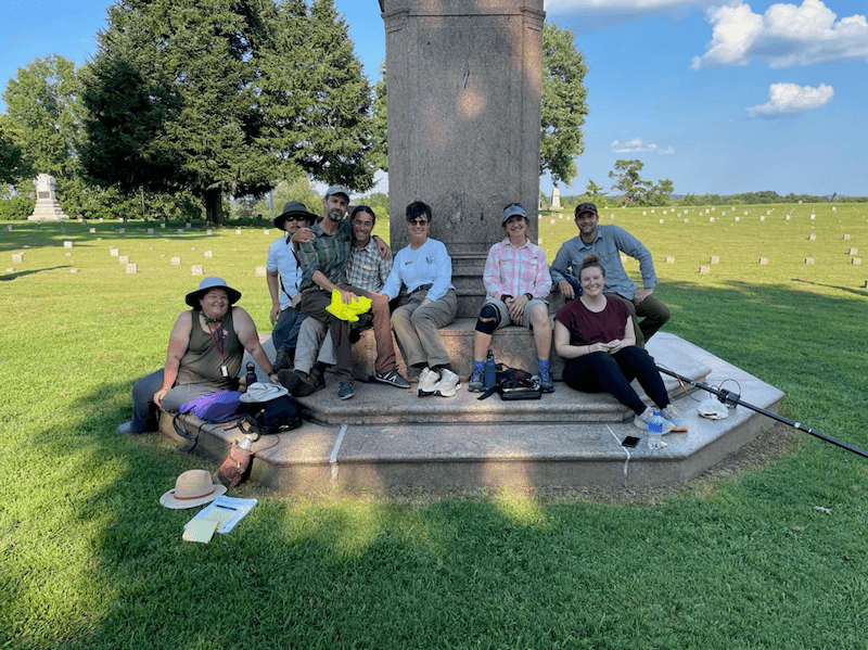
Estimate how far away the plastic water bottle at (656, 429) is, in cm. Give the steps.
Opposite edges: (655, 410), (654, 448)
Actual size ≈ 26.7 cm
Size in pixels = √((655 - 654)² + (448 - 410)²) = 38 px
Focal length ≈ 590 px
Distance from the camera = focal length · actual size / size in pixels = 590 · 26.7 / 38 = 414.6 cm
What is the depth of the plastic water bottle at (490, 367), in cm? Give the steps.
Opposite edges: (489, 349), (489, 390)
Actual size ≈ 34.1 cm
Size in pixels = 390 - 349 = 41 px
Distance from the camera = focal length · actual size / size in pixels = 590 · 34.1 / 41 = 490.7 cm
